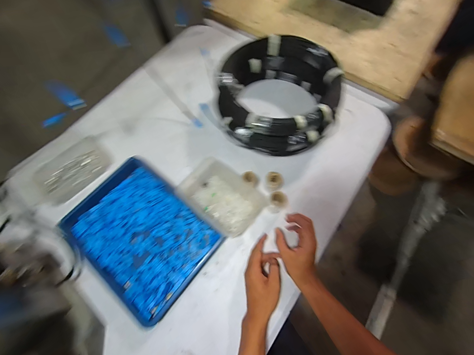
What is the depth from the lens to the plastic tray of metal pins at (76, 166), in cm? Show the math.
Opposite edges: (40, 193), (104, 150)
Actual span across the view ≈ 20.3 cm
Apparent span = √((104 − 40)² + (193 − 150)²) = 77 px
Focal length ≈ 200 px
Depth = focal length × actual span / apparent span = 200 × 20.3 / 77 = 52.7 cm
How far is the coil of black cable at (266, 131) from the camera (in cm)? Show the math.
Opposite edges: (218, 94), (341, 94)
Actual span across the view ≈ 32.0 cm
Apparent span = 341 − 218 = 123 px
Depth = focal length × actual span / apparent span = 200 × 32.0 / 123 = 52.0 cm
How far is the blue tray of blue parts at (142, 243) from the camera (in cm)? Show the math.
Opposite edges: (90, 192), (185, 288)
Actual span across the view ≈ 30.8 cm
Apparent span = √((185 − 90)² + (288 − 192)²) = 135 px
Depth = focal length × actual span / apparent span = 200 × 30.8 / 135 = 45.6 cm
